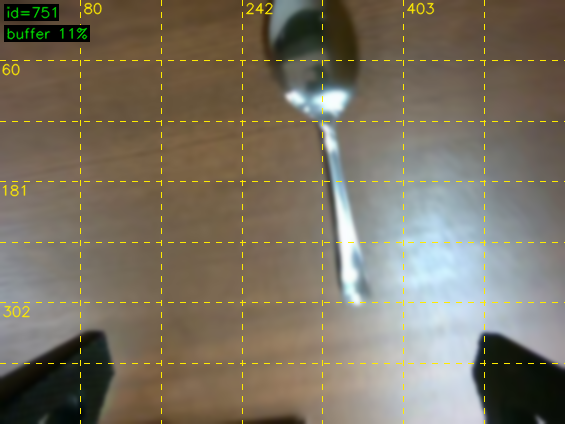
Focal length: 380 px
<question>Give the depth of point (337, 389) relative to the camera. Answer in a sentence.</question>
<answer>The depth is 29.3 cm.</answer>
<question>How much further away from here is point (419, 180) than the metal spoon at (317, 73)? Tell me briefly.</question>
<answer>3.2 cm behind.</answer>
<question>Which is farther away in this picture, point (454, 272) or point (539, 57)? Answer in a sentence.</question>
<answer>Point (454, 272) is further.</answer>
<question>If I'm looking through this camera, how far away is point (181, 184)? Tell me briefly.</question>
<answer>Somewhere near 21.8 cm.</answer>
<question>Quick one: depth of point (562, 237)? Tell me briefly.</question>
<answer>Close to 22.4 cm.</answer>
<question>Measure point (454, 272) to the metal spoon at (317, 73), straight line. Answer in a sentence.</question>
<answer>They're about 15.1 cm apart.</answer>
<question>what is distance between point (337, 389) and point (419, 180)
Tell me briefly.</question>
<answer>approx 17.8 cm</answer>
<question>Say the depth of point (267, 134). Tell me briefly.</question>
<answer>20.2 cm.</answer>
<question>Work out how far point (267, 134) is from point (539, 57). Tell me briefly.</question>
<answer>Roughly 13.8 cm in a straight line.</answer>
